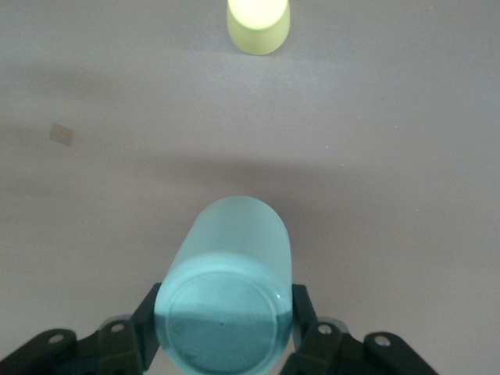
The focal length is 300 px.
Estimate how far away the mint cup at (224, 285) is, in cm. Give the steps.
Real size ≈ 5.0 cm
Edge pixels: (162, 285), (291, 285)
Size in pixels = 291 - 162 = 129 px
Depth = focal length · real size / size in pixels = 300 · 5.0 / 129 = 11.6 cm
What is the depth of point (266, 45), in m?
0.339
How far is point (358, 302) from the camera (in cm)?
44.8
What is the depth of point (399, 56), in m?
0.366
